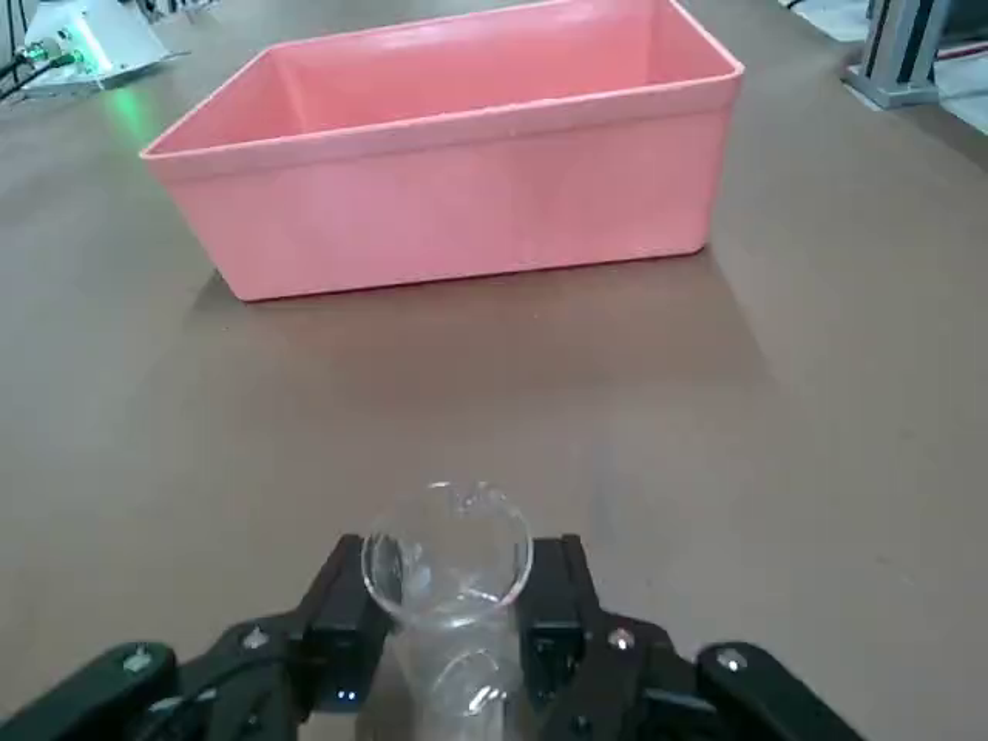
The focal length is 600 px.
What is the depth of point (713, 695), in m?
0.091
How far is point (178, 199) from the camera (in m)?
0.332
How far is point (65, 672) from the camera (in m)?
0.215
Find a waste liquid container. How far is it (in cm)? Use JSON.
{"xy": [465, 187], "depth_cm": 32.6}
